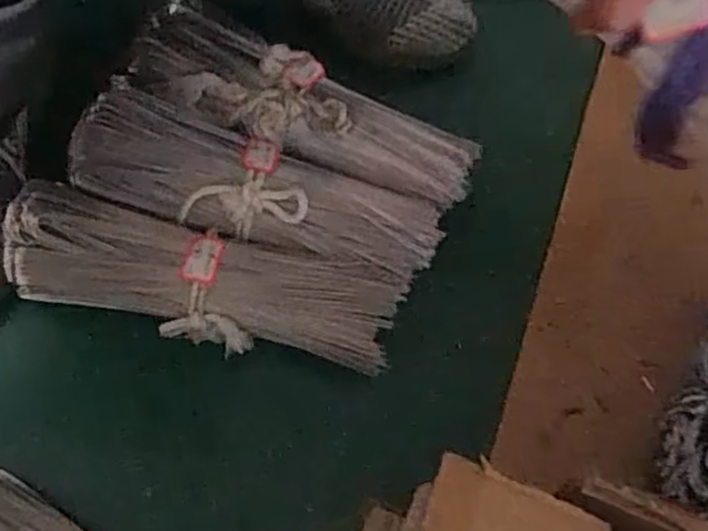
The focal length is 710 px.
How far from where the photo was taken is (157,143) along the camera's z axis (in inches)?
19.64

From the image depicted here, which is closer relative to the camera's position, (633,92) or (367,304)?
(367,304)

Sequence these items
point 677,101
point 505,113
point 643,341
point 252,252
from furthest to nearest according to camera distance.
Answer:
point 505,113 → point 643,341 → point 252,252 → point 677,101

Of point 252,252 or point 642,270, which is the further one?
point 642,270

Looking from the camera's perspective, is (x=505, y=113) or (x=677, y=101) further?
(x=505, y=113)

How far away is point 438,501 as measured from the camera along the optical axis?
1.068 ft

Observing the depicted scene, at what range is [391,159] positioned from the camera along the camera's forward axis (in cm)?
52.7

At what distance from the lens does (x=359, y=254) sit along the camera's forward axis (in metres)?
0.507

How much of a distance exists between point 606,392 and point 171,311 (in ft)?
1.022

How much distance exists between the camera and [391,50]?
0.592m

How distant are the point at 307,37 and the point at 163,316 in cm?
27.8

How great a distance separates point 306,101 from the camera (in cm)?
52.2

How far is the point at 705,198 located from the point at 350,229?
273mm

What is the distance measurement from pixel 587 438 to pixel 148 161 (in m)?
0.365

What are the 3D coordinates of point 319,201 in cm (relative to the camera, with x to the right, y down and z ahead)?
(-2.8, -4.5, 51.6)

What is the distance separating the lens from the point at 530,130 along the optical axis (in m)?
0.612

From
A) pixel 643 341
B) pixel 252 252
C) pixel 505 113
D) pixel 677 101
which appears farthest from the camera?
pixel 505 113

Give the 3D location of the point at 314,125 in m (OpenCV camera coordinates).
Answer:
(-0.033, -0.100, 0.525)

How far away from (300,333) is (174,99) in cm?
19.3

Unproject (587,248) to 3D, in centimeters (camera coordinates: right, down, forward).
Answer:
(17.1, -1.1, 58.3)

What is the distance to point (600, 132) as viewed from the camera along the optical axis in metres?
0.607

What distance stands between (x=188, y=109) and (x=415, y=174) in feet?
0.556

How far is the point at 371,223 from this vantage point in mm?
512
